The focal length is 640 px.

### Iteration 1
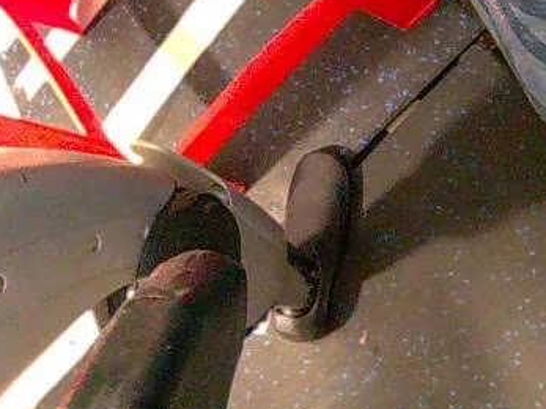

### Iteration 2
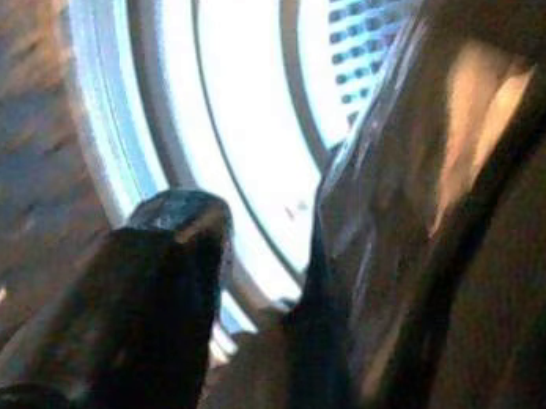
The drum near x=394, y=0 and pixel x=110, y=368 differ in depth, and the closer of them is pixel x=110, y=368.
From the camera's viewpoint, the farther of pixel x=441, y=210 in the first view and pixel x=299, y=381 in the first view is pixel x=299, y=381 in the first view.
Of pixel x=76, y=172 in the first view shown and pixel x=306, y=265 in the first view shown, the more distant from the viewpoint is pixel x=306, y=265 in the first view shown.
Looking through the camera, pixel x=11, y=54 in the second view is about 38 cm away.
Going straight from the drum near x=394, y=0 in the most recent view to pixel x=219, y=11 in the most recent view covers 12 cm.
